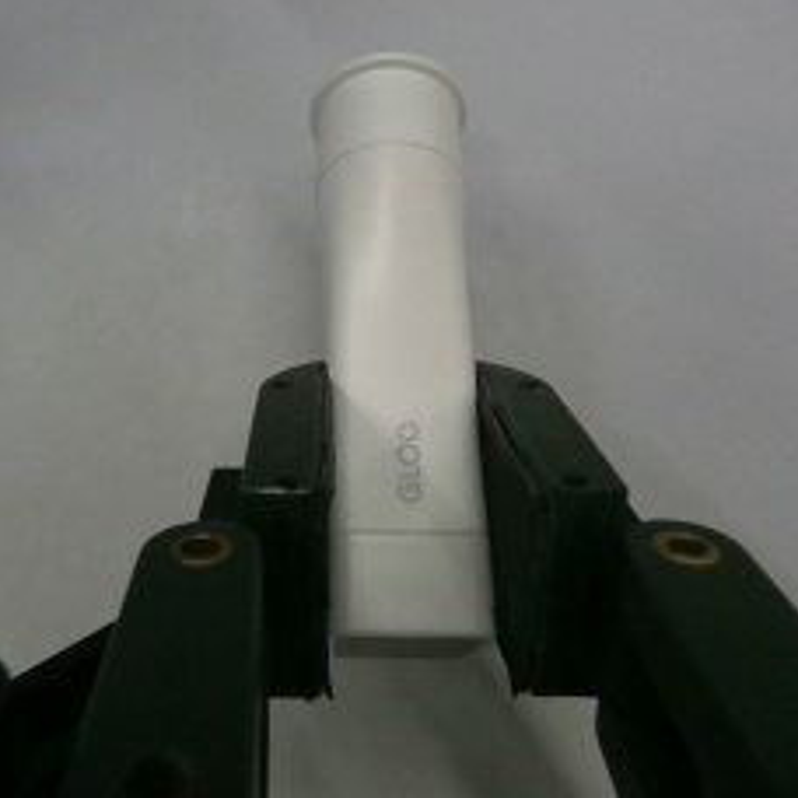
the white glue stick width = 1.6 cm
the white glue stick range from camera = 8.4 cm
